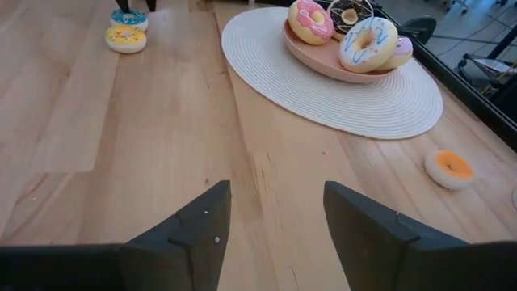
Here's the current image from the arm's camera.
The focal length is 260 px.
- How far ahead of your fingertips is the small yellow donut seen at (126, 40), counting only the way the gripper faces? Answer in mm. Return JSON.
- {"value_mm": 261}
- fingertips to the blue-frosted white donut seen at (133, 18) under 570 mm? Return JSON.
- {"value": true}
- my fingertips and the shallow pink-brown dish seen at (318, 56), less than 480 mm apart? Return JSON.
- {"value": true}
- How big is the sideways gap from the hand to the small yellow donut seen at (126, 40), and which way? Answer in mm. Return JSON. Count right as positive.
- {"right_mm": -175}
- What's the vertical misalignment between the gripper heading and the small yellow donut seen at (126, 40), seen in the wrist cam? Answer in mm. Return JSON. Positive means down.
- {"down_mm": -67}
